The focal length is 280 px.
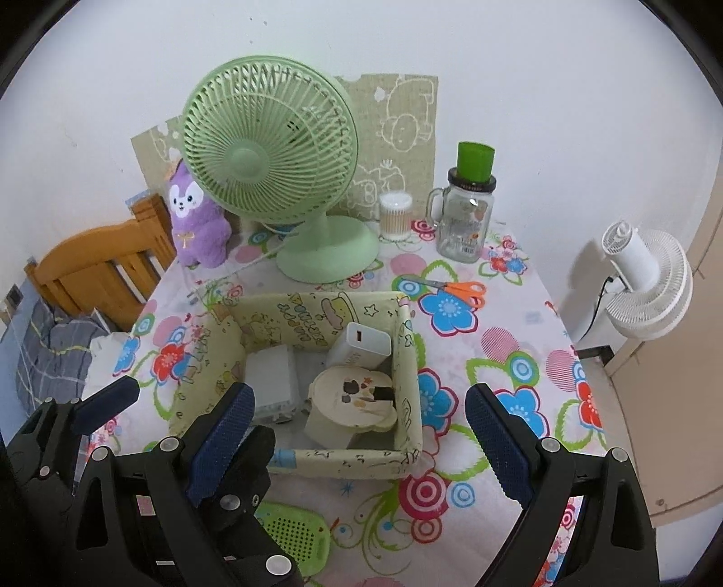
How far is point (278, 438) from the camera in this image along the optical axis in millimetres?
256

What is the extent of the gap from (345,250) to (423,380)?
23.6 centimetres

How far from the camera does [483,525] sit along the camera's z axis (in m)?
0.183

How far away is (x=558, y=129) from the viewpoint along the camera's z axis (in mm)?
347

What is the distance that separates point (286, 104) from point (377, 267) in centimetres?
28.0

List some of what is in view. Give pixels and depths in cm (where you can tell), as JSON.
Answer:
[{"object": "yellow cartoon-print box", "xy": [409, 361], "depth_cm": 20.7}, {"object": "green perforated gadget", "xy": [294, 535], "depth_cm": 18.7}, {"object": "white USB charger", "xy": [362, 346], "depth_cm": 25.1}, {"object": "flat white adapter", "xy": [271, 377], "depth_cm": 26.2}, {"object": "white fan", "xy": [646, 285]}]

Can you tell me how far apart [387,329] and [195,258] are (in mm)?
397

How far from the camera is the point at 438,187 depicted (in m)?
0.472

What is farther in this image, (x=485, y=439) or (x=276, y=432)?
(x=276, y=432)

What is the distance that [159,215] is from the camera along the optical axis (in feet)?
1.481

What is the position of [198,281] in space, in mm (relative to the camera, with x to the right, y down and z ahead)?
(-293, -50, 443)

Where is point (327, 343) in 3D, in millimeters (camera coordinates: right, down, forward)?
(-35, 37, 300)

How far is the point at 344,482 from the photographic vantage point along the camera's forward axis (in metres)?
0.229

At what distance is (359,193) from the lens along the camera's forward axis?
490 mm

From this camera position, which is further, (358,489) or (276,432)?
(276,432)

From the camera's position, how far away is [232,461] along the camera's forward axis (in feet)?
0.277

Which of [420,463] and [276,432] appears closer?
[420,463]

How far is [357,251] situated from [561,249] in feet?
1.763
